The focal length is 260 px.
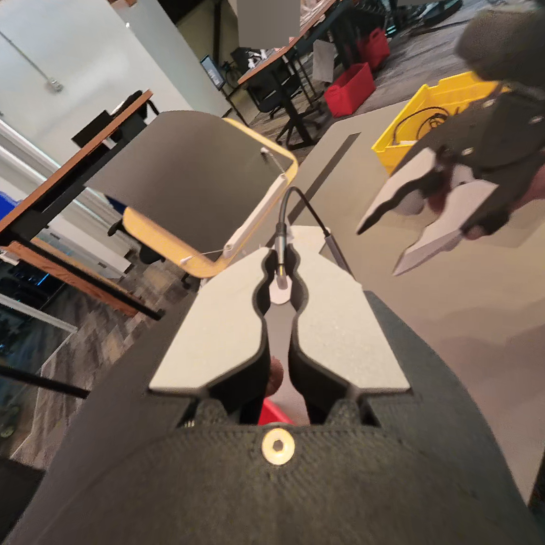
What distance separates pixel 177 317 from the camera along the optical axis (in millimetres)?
84

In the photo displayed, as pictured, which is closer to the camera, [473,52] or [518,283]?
[473,52]

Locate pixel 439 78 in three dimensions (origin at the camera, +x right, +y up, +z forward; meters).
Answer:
(1.377, 1.605, 2.054)

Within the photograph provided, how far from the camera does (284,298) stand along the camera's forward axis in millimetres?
573

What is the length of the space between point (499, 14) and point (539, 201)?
0.360 metres

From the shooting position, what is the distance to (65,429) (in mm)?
2227

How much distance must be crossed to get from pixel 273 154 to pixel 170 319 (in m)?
0.556

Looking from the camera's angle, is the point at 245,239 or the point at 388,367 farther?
the point at 245,239

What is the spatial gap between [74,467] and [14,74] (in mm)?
5075

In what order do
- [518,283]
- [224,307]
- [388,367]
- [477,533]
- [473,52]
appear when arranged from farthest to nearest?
[518,283] > [473,52] > [224,307] > [388,367] > [477,533]

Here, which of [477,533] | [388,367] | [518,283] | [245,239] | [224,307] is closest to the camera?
[477,533]

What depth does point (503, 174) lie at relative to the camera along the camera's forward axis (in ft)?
0.631

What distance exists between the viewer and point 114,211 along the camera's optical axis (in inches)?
155.98

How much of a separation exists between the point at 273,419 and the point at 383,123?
0.848 m

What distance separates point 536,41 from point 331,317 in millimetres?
198

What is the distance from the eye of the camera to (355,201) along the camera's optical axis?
2.064 feet

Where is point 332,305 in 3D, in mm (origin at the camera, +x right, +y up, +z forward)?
(20, -11, 87)

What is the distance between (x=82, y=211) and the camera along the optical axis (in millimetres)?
3765

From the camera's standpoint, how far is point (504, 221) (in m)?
0.208

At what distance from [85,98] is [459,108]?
15.710 feet

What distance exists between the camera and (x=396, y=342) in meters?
0.074

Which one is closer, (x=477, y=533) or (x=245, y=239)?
(x=477, y=533)

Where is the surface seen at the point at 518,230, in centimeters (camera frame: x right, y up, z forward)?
(36.1, 6.1, 36.5)
